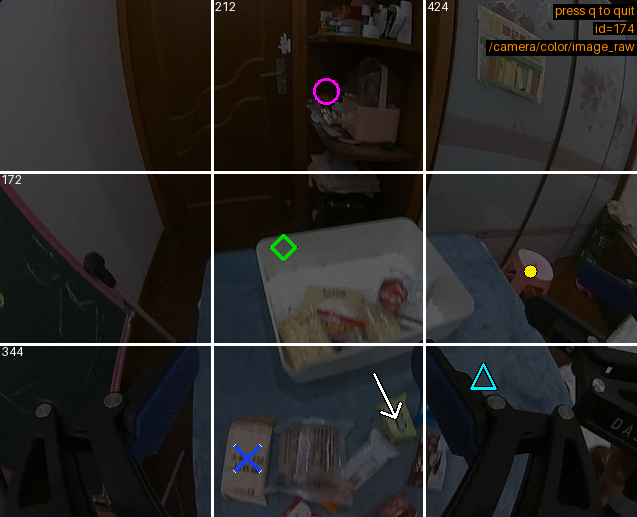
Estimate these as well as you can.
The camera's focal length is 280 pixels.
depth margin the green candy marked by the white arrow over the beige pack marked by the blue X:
0.05 metres
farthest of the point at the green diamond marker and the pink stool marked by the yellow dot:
the pink stool marked by the yellow dot
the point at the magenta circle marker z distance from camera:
1.26 metres
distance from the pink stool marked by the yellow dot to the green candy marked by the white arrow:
1.28 metres
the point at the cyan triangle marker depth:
0.40 metres
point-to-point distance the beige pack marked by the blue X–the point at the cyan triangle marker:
0.40 metres
